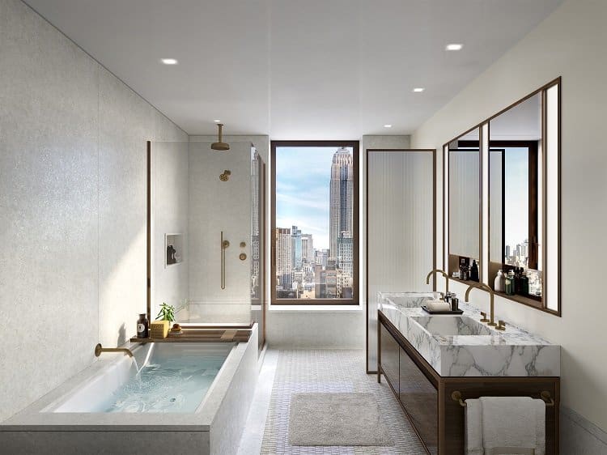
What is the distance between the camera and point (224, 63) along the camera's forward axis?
310cm

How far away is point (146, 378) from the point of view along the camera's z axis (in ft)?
10.9

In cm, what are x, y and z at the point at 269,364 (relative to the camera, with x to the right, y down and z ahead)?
(-37, 148, 478)

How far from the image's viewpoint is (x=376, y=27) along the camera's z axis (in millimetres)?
2551

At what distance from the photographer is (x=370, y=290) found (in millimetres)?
4488

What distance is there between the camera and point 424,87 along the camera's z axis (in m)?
3.62

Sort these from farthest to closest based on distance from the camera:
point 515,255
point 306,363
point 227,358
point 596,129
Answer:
1. point 306,363
2. point 227,358
3. point 515,255
4. point 596,129

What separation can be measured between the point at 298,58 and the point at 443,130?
1.85 metres

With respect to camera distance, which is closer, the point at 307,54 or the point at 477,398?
the point at 477,398

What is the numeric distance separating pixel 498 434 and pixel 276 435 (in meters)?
1.56

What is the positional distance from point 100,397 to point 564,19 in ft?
11.2

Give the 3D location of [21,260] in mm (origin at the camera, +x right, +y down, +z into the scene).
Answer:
(-1435, 167, 2256)

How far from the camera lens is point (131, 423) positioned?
7.02 ft

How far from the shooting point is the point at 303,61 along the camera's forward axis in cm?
305

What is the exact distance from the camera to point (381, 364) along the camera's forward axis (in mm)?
4141

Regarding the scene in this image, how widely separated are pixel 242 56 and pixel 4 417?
8.06ft

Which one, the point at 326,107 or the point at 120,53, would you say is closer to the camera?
the point at 120,53

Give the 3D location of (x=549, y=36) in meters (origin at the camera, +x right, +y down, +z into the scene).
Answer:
(1.34, -1.04, 2.42)

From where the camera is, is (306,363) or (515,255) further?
(306,363)

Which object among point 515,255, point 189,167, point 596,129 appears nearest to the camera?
point 596,129

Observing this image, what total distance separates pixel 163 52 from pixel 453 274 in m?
3.01

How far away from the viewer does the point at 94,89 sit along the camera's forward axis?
9.93 ft

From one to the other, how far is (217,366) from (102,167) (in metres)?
1.75
